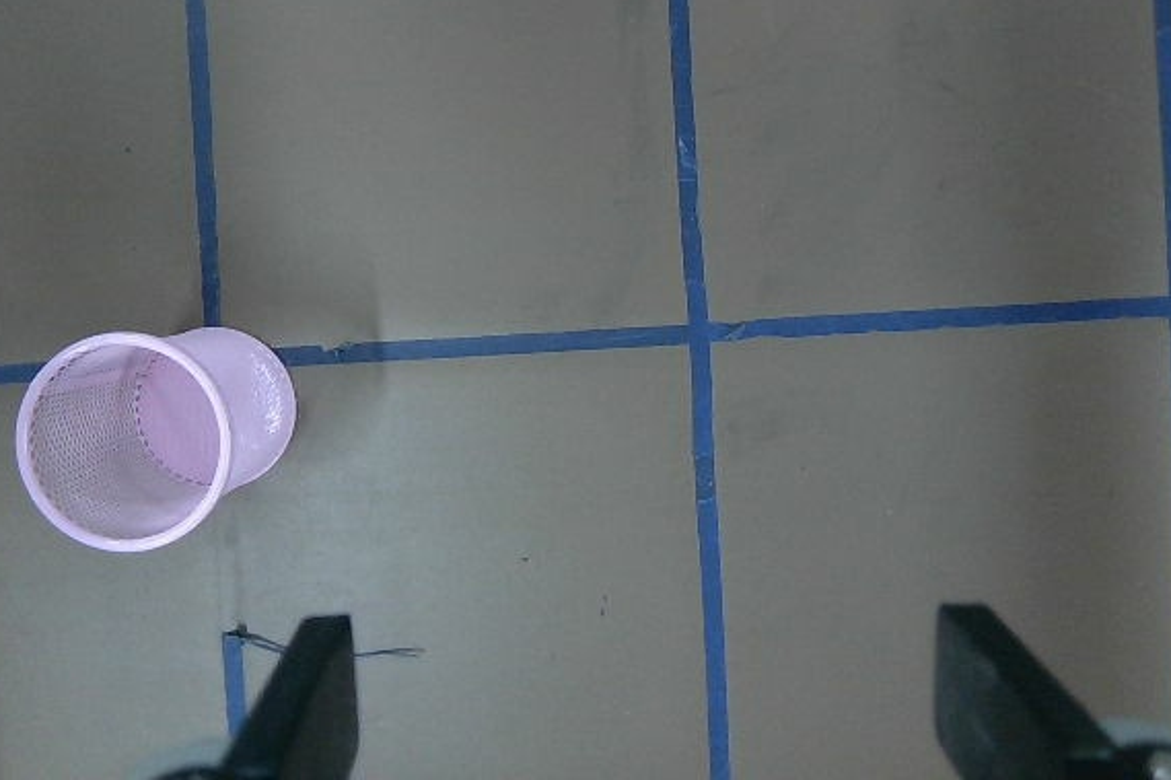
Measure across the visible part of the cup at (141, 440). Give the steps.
Real size ≈ 12.2 cm
Edge pixels: (17, 449), (292, 431)
Apparent size = √((292 − 17)² + (449 − 431)²) = 276 px
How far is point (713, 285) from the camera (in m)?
0.481
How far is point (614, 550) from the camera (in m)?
0.486
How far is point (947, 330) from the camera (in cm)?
47.8
